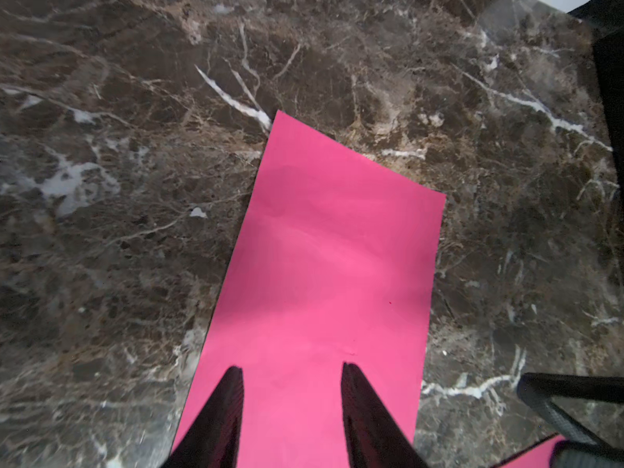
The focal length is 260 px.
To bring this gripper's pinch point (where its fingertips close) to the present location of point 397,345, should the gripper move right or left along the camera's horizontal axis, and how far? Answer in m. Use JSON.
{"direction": "right", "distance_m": 0.067}

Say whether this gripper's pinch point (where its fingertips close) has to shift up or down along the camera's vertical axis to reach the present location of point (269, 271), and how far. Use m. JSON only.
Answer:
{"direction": "up", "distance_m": 0.027}

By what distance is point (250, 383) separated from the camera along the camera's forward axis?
14.7 cm

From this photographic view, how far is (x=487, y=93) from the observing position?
268mm

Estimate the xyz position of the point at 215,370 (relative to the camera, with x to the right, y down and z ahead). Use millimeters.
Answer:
(-53, 69, 140)

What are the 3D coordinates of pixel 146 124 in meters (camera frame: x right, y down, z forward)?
(-0.095, -0.059, 0.141)

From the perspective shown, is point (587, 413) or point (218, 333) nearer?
point (218, 333)

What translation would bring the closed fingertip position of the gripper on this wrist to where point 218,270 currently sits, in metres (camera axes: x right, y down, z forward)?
(-0.046, -0.028, 0.051)

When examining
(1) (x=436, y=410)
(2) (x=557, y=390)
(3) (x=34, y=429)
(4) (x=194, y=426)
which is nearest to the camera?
(4) (x=194, y=426)

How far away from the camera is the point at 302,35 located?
191 mm

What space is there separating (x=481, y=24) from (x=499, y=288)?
0.813 feet

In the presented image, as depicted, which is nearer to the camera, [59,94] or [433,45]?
[59,94]

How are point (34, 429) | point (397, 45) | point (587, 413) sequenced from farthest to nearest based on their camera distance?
point (587, 413), point (397, 45), point (34, 429)

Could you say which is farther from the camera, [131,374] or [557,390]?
[557,390]

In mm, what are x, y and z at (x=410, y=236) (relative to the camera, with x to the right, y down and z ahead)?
(73, 2, 206)

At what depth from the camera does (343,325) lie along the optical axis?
175mm

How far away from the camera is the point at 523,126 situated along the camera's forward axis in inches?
11.18

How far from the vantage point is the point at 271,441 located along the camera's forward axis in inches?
5.83

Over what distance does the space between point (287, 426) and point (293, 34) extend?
0.798 ft

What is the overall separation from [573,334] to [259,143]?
325 mm

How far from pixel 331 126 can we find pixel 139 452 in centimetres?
21.0

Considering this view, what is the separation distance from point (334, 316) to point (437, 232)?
0.108 metres

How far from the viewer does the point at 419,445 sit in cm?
18.7

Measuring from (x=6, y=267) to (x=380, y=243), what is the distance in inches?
8.22

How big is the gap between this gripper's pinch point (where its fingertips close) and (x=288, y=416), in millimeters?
77

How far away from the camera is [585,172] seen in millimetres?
316

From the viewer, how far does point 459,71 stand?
0.840ft
